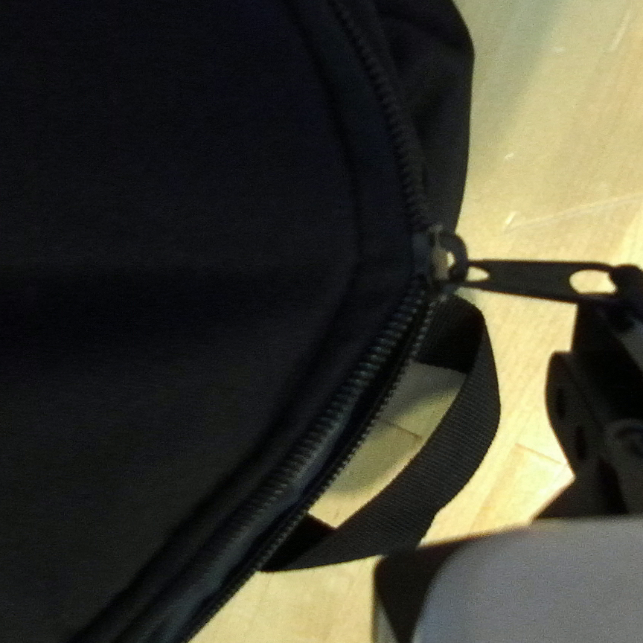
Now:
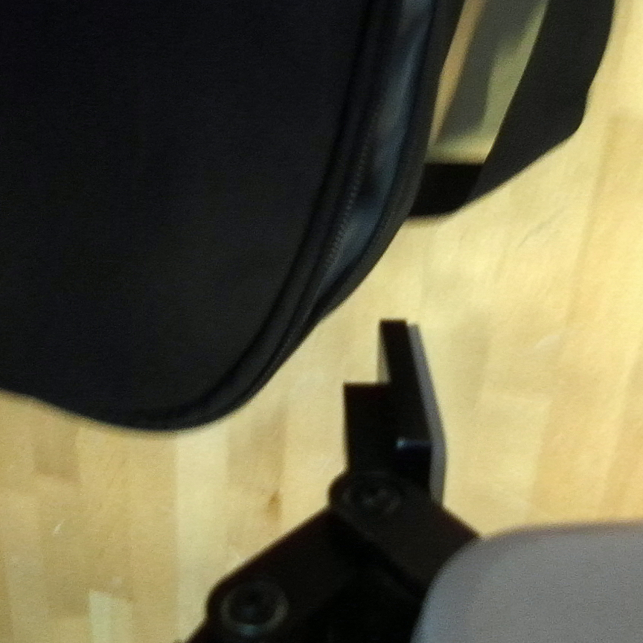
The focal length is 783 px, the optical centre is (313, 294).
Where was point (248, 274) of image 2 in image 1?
[84, 595]
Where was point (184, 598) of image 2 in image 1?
out of view
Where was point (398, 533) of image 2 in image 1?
on the gripper
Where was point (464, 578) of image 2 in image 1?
on the gripper
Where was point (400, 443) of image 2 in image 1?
on the gripper
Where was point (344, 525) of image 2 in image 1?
on the gripper
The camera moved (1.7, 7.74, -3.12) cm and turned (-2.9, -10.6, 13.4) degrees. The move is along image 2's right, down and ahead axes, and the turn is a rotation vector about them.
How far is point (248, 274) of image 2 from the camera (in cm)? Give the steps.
Same point in image 1: (84, 595)
Lens distortion: small
Corrected for the turn = (84, 595) rotated by (2.9, 10.6, -13.4) degrees = (303, 569)
Disparity in y = 569 - 274 = 295 px
Pixels from centre = 569 - 294 = 275 px
Depth = (focal length · move down - pixels from centre · move ahead) / disparity = (783 · 7.74 - 275 · (-3.12)) / 295 = (6060.42 - (-858)) / 295 = 6918.42 / 295 = 23.5 cm
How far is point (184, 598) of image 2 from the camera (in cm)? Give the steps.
Same point in image 1: out of view, so can't triangulate
Depth by eye ≈ 43.4 cm
